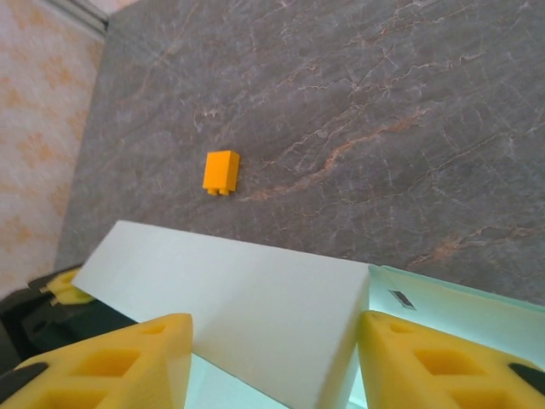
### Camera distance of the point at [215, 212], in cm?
34.8 cm

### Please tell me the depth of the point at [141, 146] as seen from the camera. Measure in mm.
443 mm

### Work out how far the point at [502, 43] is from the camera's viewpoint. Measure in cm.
23.0 cm

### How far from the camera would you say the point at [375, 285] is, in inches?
3.9 in

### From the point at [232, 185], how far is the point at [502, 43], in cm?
24.6 cm

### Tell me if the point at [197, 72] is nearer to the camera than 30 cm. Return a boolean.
false

